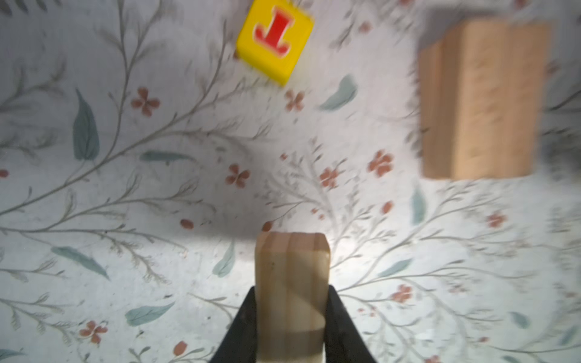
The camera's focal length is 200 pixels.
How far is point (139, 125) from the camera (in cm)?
11.5
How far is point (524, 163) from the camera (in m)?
0.115
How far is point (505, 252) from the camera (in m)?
0.161
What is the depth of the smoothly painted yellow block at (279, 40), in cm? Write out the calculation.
Physical size ≈ 2.9 cm
Endpoints: (244, 23), (301, 51)
Size in the image = sqrt((301 - 244)^2 + (51 - 23)^2) = 64 px
Distance from the camera = focal length * physical size / size in the image = 200 * 2.9 / 64 = 9.1 cm
